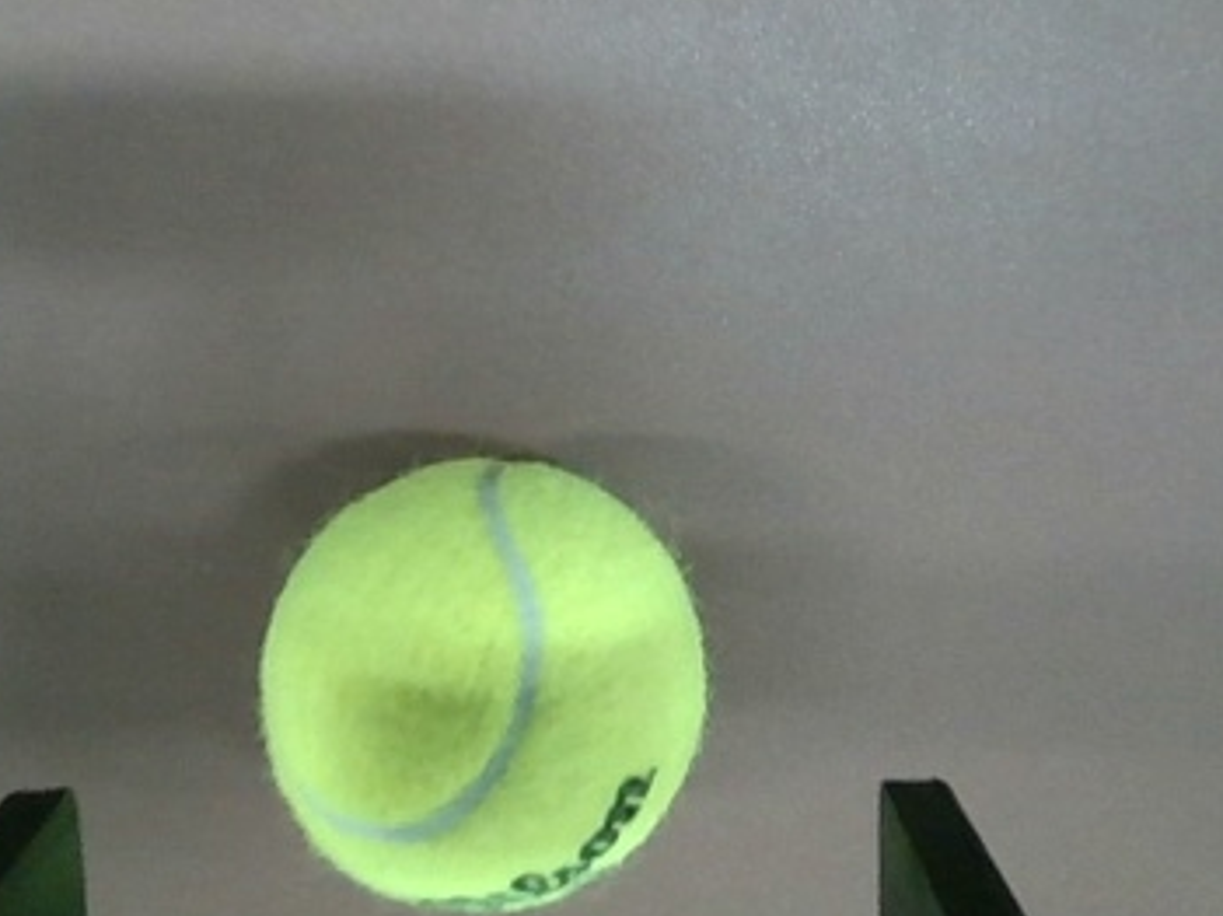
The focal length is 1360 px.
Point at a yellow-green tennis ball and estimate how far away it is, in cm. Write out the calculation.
Position in the image: (480, 662)
Endpoints: (483, 459), (483, 910)
Apparent size = 910 - 459 = 451 px
True size ≈ 6.5 cm
Depth = focal length * true size / apparent size = 1360 * 6.5 / 451 = 19.6 cm
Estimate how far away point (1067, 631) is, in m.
0.248
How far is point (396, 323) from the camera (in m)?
0.234
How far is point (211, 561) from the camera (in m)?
0.239
